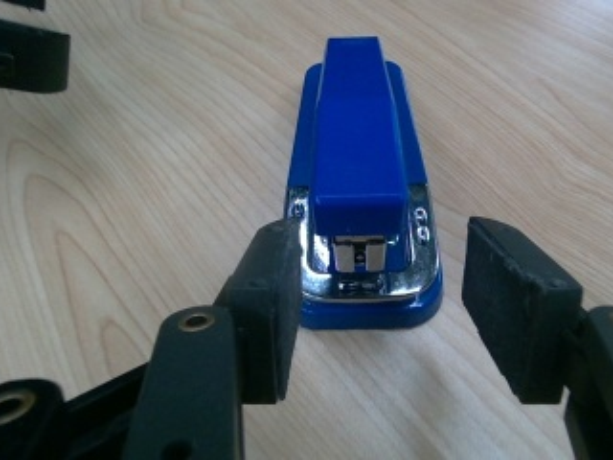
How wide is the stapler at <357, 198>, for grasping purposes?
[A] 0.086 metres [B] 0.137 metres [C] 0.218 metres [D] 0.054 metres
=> [D] 0.054 metres
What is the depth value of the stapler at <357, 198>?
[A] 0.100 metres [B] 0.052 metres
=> [A] 0.100 metres
